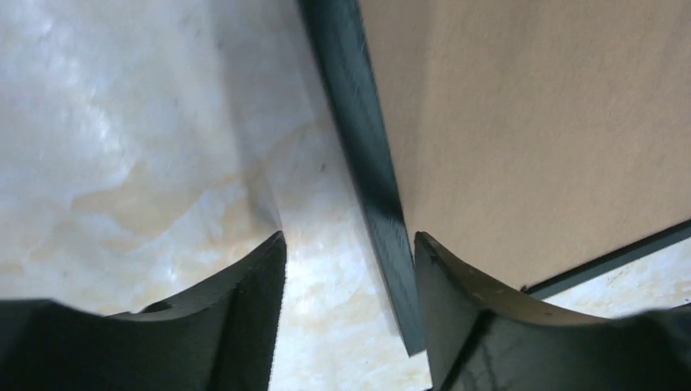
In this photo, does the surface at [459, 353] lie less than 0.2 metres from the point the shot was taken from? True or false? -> true
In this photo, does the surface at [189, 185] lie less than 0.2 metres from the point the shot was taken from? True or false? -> true
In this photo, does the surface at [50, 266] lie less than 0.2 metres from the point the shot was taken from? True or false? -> true
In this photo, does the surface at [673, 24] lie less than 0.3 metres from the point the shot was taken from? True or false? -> true
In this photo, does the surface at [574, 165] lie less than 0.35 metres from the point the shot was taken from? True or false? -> true
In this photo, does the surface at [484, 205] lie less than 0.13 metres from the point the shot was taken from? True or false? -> false
